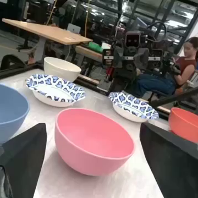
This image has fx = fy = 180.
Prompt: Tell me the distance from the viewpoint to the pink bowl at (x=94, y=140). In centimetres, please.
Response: 39.0 centimetres

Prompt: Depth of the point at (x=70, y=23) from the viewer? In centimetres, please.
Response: 255.5 centimetres

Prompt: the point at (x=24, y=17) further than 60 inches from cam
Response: yes

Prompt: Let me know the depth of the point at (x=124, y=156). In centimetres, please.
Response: 32.3 centimetres

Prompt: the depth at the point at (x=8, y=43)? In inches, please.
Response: 153.3 inches

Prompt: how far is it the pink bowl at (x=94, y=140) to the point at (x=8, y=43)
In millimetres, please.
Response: 4301 millimetres

